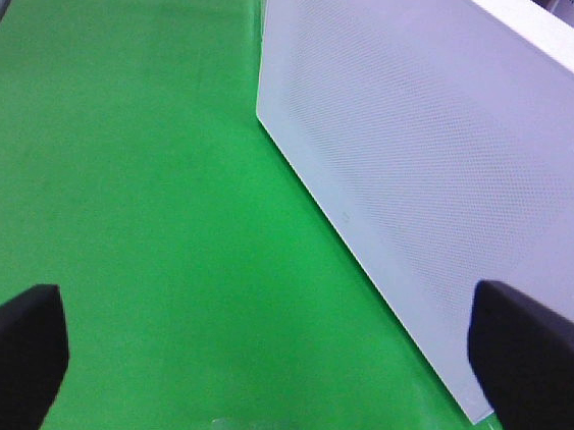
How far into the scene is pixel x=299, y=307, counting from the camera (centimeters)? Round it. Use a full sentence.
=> From the lens, pixel x=299, y=307 is about 39 centimeters away.
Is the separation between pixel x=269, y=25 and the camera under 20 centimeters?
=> no
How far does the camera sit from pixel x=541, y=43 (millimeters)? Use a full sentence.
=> Pixel x=541, y=43 appears at a camera distance of 212 millimeters.
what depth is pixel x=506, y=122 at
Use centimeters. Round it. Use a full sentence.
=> Pixel x=506, y=122 sits 24 centimeters from the camera.
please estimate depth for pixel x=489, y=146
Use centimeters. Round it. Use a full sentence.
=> Looking through the camera, pixel x=489, y=146 is about 25 centimeters away.
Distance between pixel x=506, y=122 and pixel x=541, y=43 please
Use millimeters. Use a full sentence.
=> The straight-line distance between pixel x=506, y=122 and pixel x=541, y=43 is 39 millimeters.
